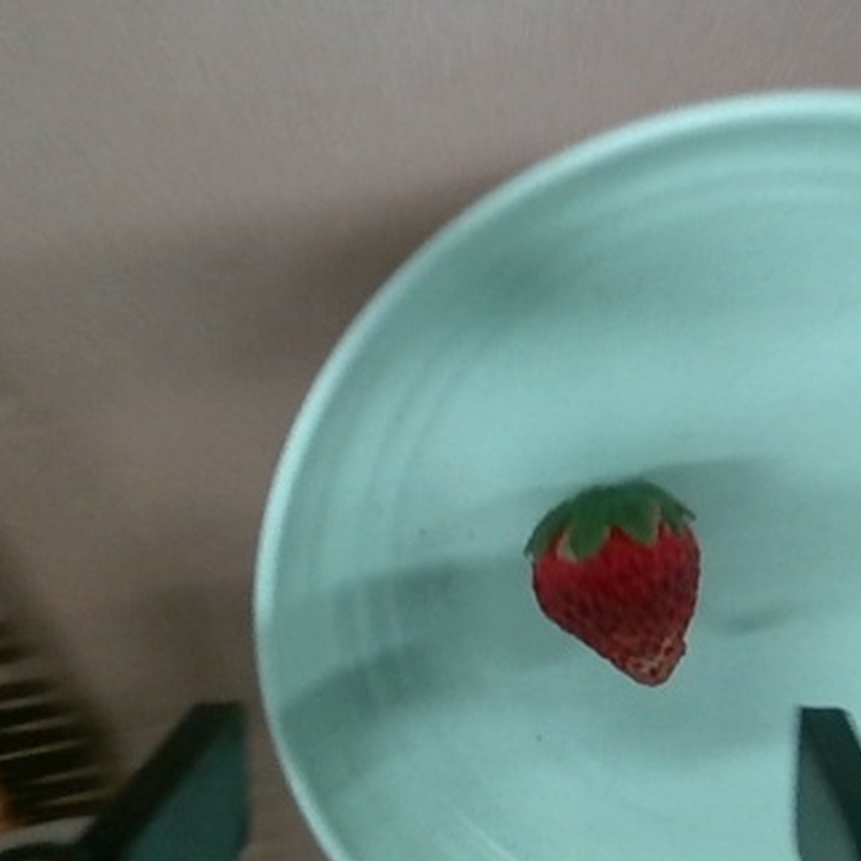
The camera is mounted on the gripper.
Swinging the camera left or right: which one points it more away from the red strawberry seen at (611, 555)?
left
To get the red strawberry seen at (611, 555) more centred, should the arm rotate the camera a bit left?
no
